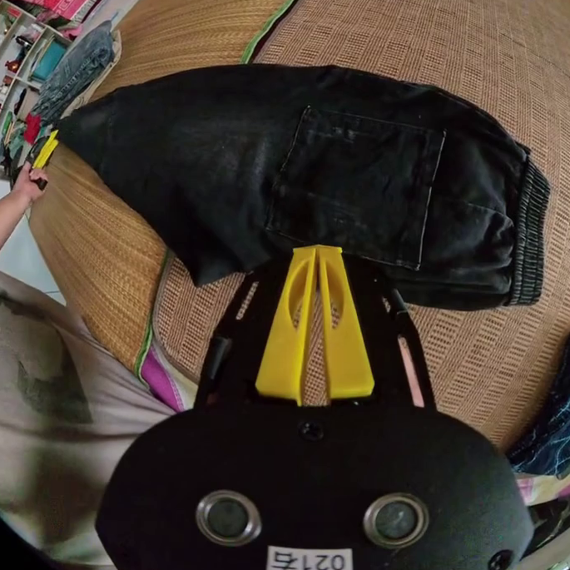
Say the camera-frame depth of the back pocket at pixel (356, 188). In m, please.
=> 0.206 m
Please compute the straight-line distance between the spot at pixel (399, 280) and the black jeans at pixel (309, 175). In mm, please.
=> 139 mm
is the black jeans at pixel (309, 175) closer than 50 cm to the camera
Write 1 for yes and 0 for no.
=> 1
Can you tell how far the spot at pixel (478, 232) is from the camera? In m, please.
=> 0.156 m
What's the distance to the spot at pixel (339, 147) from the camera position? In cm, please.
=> 20.8 cm
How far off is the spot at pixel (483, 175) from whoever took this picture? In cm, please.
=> 14.7 cm
